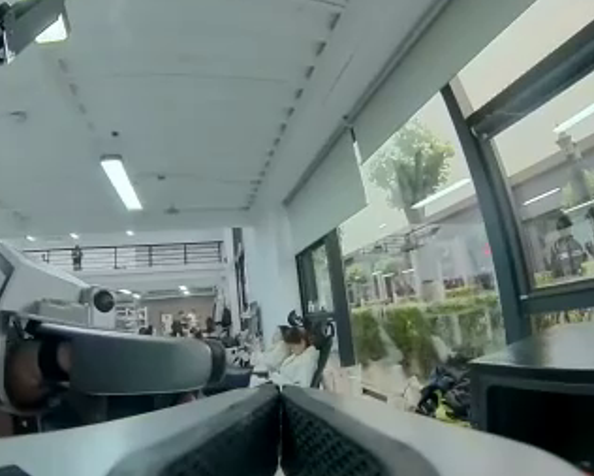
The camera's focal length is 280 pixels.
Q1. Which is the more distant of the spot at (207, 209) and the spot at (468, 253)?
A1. It's the spot at (207, 209).

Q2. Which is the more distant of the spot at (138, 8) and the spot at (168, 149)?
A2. It's the spot at (168, 149).

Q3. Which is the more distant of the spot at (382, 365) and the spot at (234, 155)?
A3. It's the spot at (234, 155).

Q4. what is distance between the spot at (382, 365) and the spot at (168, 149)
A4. Roughly 9.2 ft.

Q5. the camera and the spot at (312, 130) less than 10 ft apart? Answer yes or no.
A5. Yes.

